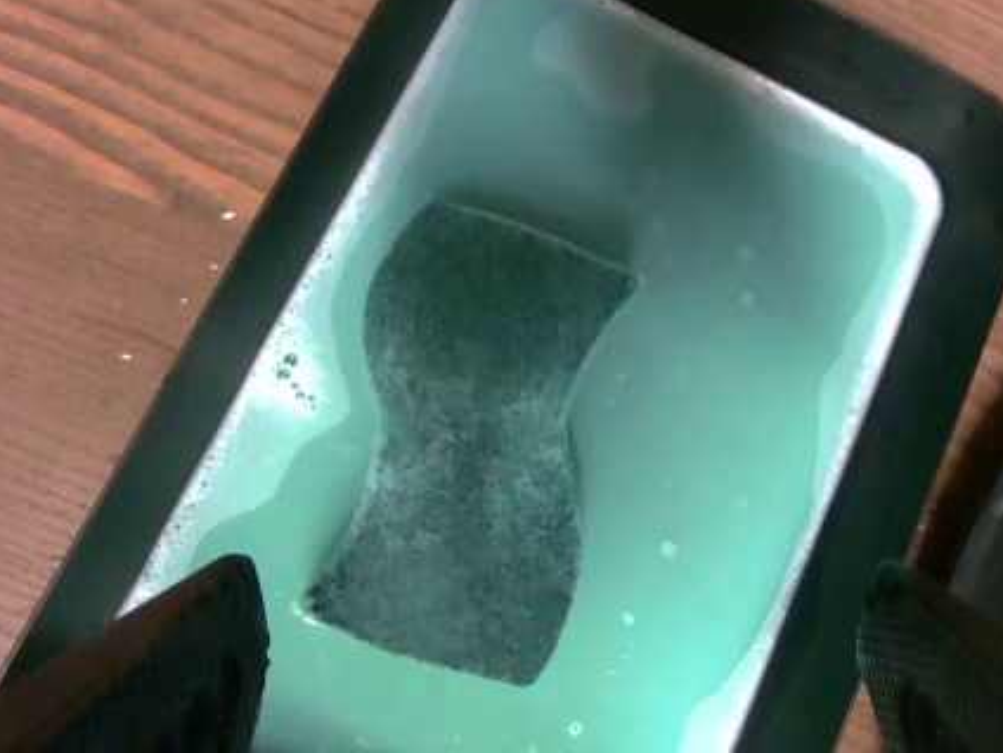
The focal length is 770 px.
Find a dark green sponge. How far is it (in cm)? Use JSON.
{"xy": [445, 586], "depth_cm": 18.9}
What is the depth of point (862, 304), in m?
0.243
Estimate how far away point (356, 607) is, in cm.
18.5
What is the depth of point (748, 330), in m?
0.237
